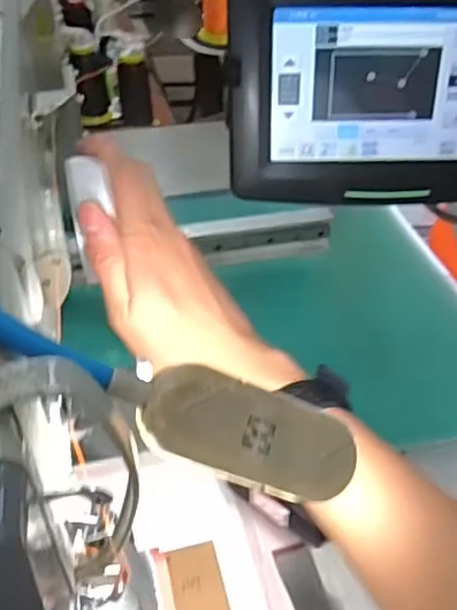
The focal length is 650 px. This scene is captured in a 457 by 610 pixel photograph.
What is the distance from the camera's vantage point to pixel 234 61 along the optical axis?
1.329ft

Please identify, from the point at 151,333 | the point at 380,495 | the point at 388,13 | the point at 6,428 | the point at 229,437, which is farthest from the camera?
the point at 388,13

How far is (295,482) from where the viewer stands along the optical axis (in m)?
0.21

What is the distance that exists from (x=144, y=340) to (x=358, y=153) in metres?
0.19

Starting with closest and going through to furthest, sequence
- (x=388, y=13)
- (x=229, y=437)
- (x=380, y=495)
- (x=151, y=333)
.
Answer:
(x=229, y=437) < (x=380, y=495) < (x=151, y=333) < (x=388, y=13)

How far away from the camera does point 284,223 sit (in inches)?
24.08

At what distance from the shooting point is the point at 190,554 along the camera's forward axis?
405mm

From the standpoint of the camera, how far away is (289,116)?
0.41m

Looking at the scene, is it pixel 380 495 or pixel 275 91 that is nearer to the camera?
pixel 380 495

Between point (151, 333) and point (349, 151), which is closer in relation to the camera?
point (151, 333)

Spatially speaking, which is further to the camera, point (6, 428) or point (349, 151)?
point (349, 151)

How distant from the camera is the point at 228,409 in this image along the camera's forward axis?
0.20 m

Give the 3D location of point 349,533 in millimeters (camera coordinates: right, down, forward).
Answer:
(53, 101, 277)

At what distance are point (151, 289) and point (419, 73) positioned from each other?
0.708 ft

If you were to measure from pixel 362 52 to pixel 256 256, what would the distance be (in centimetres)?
24.3

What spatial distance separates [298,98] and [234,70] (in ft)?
0.14

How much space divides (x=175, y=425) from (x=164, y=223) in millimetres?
185

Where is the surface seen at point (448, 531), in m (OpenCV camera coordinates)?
(0.091, 0.093, 0.258)

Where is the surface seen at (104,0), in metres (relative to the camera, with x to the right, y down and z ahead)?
(-0.244, -0.598, 1.363)

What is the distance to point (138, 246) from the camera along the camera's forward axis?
345 mm

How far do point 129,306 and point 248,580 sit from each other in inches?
7.43

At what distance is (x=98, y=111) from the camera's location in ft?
3.68

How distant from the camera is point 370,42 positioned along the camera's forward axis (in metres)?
0.40
